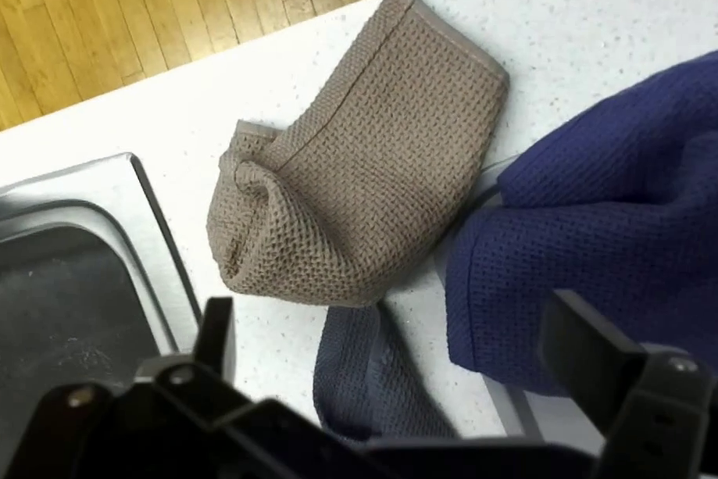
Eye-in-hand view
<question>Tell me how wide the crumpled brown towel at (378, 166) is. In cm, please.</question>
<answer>11.8 centimeters</answer>
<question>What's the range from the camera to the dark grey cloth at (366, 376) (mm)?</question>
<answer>399 millimeters</answer>
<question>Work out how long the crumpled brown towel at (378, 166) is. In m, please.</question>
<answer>0.195 meters</answer>
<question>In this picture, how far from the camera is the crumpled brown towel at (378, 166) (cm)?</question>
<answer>34.7 centimeters</answer>
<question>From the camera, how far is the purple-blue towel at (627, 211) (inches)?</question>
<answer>10.7 inches</answer>
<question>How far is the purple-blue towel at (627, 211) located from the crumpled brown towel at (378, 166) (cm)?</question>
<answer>13.4 centimeters</answer>
